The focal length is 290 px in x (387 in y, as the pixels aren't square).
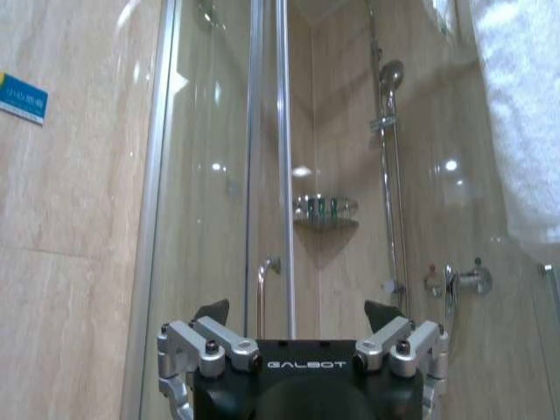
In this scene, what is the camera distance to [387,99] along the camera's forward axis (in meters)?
1.134

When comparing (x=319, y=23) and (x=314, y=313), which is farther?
(x=319, y=23)

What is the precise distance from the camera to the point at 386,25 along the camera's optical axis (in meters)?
1.210

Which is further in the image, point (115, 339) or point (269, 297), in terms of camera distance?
point (115, 339)

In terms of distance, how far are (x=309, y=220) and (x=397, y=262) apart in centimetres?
35.8

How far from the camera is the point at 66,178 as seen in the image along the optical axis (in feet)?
2.007

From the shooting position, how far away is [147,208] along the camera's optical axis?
707mm

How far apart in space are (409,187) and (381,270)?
0.250 metres

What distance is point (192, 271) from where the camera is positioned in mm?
729

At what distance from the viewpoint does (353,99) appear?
1.247 metres

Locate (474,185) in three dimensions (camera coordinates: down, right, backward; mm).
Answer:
(-65, 607, -918)

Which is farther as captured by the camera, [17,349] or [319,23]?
[319,23]

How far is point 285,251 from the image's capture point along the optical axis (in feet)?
1.520

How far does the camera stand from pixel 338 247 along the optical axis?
47.67 inches

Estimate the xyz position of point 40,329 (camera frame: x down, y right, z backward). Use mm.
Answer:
(167, -465, -545)

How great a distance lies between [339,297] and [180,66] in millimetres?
844

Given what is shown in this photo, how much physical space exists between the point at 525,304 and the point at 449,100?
536 mm

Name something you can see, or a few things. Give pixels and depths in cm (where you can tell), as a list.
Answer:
- corner shelf [325,211]: 118.2 cm
- glass shower door [220,175]
